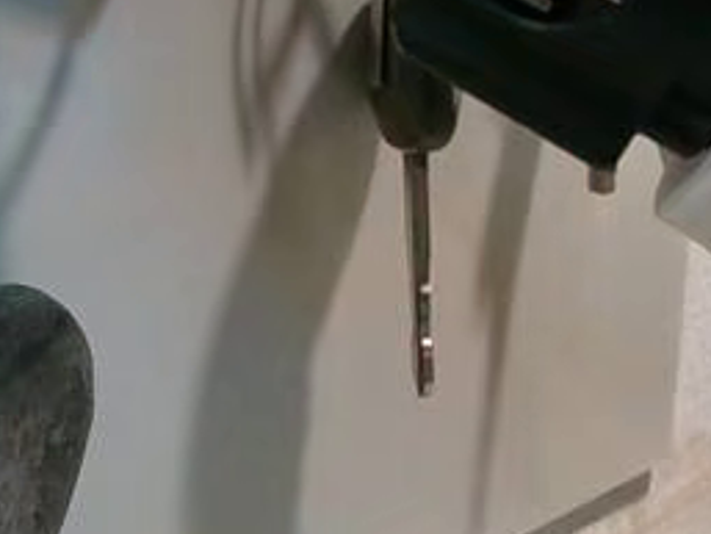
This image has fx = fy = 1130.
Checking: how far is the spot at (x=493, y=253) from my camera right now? Maybe 24.2 centimetres.
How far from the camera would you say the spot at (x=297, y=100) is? It's about 19.6 centimetres away.
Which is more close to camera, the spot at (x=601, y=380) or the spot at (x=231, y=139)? The nearer one is the spot at (x=231, y=139).
